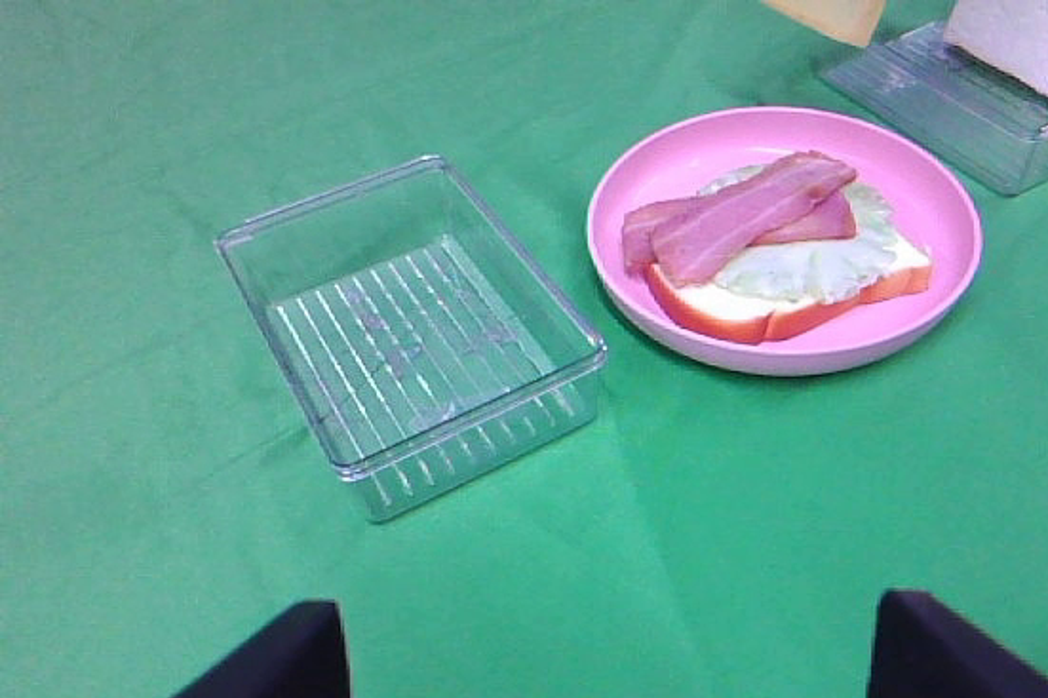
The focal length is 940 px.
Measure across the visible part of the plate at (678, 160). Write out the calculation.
Physical size ~ 20.7 cm
Opposite edges: (588, 240), (982, 240)
Apparent size = 982 - 588 = 394 px
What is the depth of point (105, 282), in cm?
55.1
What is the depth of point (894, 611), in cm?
11.2
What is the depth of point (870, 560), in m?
0.407
